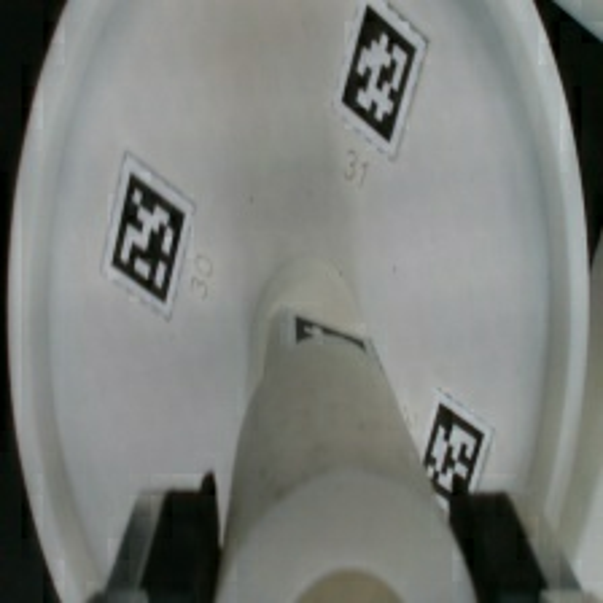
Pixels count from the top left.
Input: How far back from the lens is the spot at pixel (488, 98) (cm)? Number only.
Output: 15.3
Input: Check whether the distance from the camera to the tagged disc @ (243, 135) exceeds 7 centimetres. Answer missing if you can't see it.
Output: yes
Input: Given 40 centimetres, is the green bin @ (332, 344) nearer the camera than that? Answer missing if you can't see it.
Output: missing
